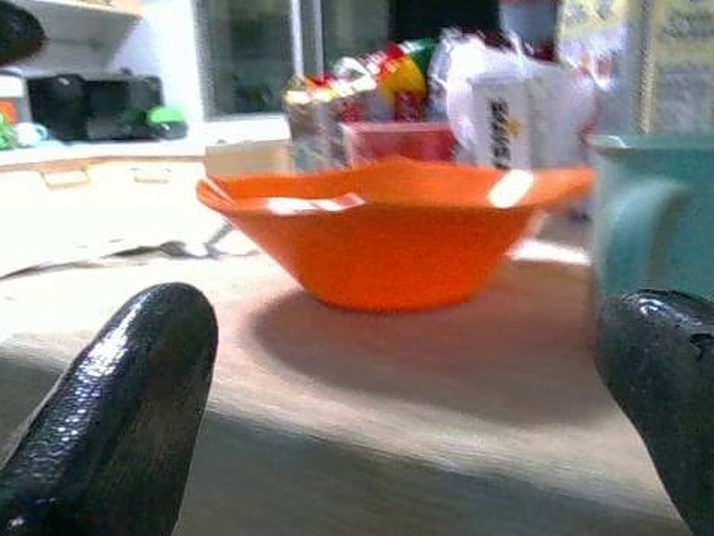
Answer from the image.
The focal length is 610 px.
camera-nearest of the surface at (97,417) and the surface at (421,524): the surface at (97,417)
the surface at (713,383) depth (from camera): 71 millimeters
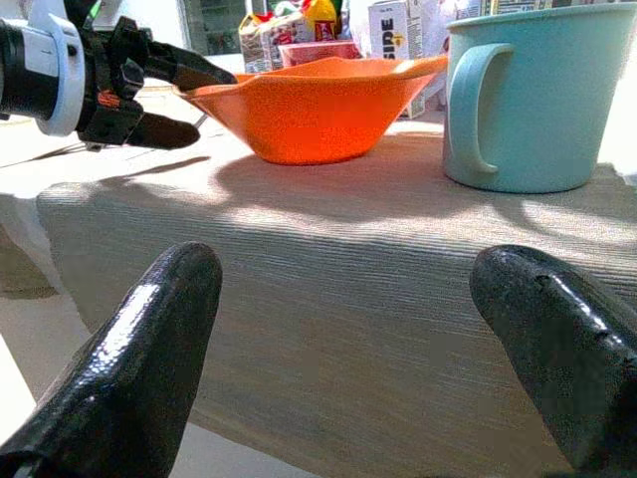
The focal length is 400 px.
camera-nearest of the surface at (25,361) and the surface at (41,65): the surface at (41,65)
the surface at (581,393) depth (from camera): 65 millimeters
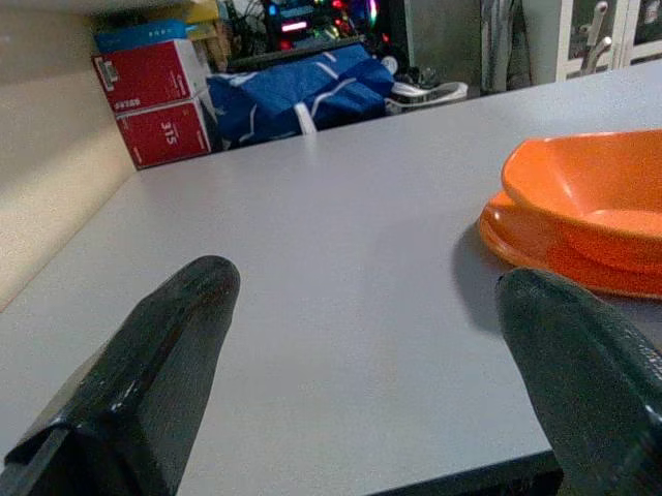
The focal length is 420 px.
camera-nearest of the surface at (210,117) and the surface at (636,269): the surface at (636,269)
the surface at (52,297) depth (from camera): 399 millimeters
